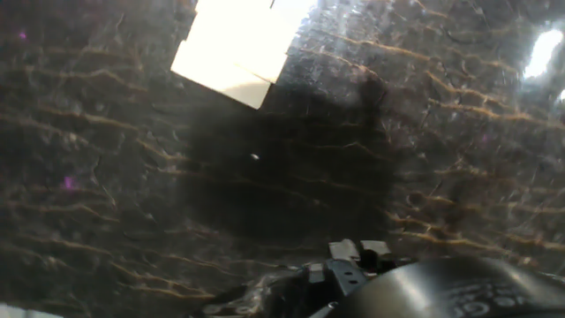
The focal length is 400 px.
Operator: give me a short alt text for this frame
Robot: Wrist camera view of a dark, veined surface
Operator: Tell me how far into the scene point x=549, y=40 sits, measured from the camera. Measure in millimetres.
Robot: 391 millimeters
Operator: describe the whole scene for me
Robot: The camera looks at a dark, glossy surface with golden-brown veins and a few bright reflections. A pale, overexposed object with straight edges is at the top, and part of the gripper shows along the bottom. A dark shadow covers the middle.
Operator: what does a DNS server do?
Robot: Translates domain names into IP addresses.
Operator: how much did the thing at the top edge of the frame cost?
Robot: Can't tell from a photo.
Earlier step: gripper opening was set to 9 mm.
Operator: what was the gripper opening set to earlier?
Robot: It was set to 9 mm.
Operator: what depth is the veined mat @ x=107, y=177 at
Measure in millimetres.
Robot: 415 millimeters
